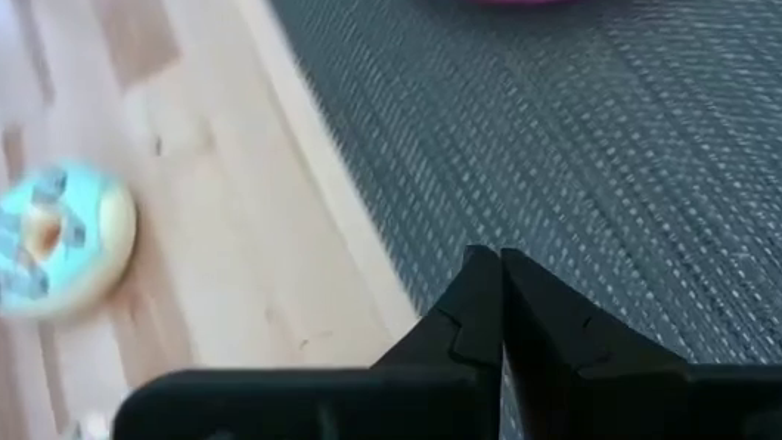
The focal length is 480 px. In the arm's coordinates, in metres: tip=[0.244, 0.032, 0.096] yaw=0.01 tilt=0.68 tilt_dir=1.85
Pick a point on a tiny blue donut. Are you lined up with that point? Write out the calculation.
Tiny blue donut: at (59, 225)
Going straight down, the gripper lands at: (530, 297)
Error right in the image ~ -0.235 m
Error up in the image ~ 0.035 m
Image right, in the arm's axes = (cos(yaw), sin(yaw)) = (cos(0.01), sin(0.01)) = (1.000, 0.010)
Image up, in the arm's axes = (-sin(yaw), cos(yaw)) = (-0.010, 1.000)
Move = error right * image right + error up * image up = -0.235 * (1.000, 0.010) + 0.035 * (-0.010, 1.000) = (-0.235, 0.033) m
Target = tip + move = (0.244, 0.032) + (-0.235, 0.033) = (0.009, 0.065) m
Length of the move = sqrt((-0.235)**2 + 0.033**2) = 0.237 m
Lined up (within 0.02 m)? 0.237 >= 0.02, so no
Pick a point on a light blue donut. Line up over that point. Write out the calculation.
Light blue donut: at (70, 186)
Going straight down, the gripper lands at: (530, 297)
Error right in the image ~ -0.233 m
Error up in the image ~ 0.056 m
Image right, in the arm's axes = (cos(yaw), sin(yaw)) = (cos(0.01), sin(0.01)) = (1.000, 0.010)
Image up, in the arm's axes = (-sin(yaw), cos(yaw)) = (-0.010, 1.000)
Move = error right * image right + error up * image up = -0.233 * (1.000, 0.010) + 0.056 * (-0.010, 1.000) = (-0.234, 0.054) m
Target = tip + move = (0.244, 0.032) + (-0.234, 0.054) = (0.010, 0.086) m
Length of the move = sqrt((-0.234)**2 + 0.054**2) = 0.240 m
Lined up to begin with (within 0.02 m)? 0.240 >= 0.02, so no
